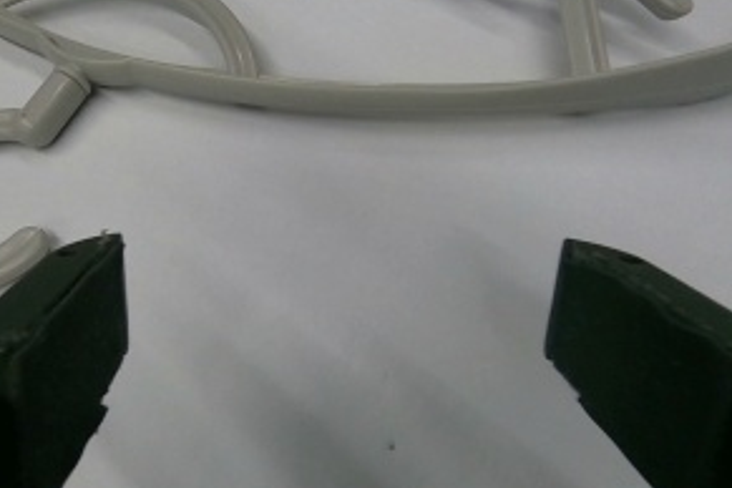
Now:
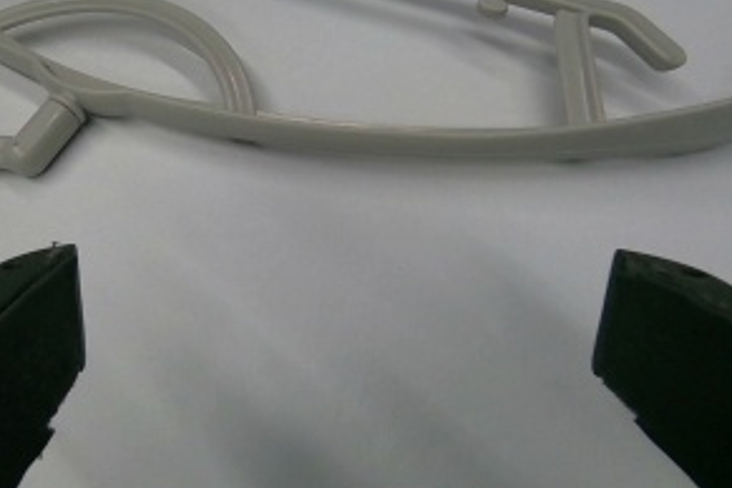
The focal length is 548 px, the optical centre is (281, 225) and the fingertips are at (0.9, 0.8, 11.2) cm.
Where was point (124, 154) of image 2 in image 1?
[130, 123]
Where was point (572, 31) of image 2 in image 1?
out of view
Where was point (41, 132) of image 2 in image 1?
[48, 103]
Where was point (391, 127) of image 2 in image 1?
[393, 85]
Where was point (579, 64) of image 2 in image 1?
[583, 16]
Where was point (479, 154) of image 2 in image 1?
[482, 110]
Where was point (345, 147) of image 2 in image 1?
[349, 107]
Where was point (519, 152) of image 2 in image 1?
[522, 106]
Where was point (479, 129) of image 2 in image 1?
[481, 84]
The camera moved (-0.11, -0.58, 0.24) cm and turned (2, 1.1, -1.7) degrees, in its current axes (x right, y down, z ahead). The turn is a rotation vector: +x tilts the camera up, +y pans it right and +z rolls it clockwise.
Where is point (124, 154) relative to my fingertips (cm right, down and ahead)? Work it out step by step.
In image 1: (130, 123)
Lens distortion: small
Corrected for the turn = (130, 123) rotated by (-2, -1.1, 1.7) degrees = (122, 138)
Disparity in y = 138 − 154 = -16 px
Pixels from centre = 138 − 225 = -87 px
Depth = (focal length × move down − pixels from centre × move ahead) / disparity = (548 × (-0.58) − (-87) × 0.24) / (-16) = (-317.84 − (-20.88)) / (-16) = -296.96 / (-16) = 18.6 cm
Right of the camera = (x − centre x) × depth / focal length = (124 − 281) × 18.6 / 548 = -5.3 cm
Down from the camera = (y − centre y) × depth / focal length = (154 − 225) × 18.6 / 548 = -2.4 cm
From the fingertips = (right, down, depth) − fingertips = (-5.3, -2.4, 18.6) − (0.9, 0.8, 11.2) = (-6.2, -3.2, 7.4) cm
Between the fingers? no
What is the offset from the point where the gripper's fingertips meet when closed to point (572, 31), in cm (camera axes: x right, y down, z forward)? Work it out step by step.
In image 1: out of view, so can't triangulate
Depth by eye ≈ 17.1 cm
Right of the camera = (x − centre x) × depth / focal length = (572 − 281) × 17.1 / 548 = 9.1 cm
Down from the camera = (y − centre y) × depth / focal length = (31 − 225) × 17.1 / 548 = -6.1 cm
From the fingertips = (right, down, depth) − fingertips = (9.1, -6.1, 17.1) − (0.9, 0.8, 11.2) = (8.2, -6.9, 5.9) cm
Between the fingers? no
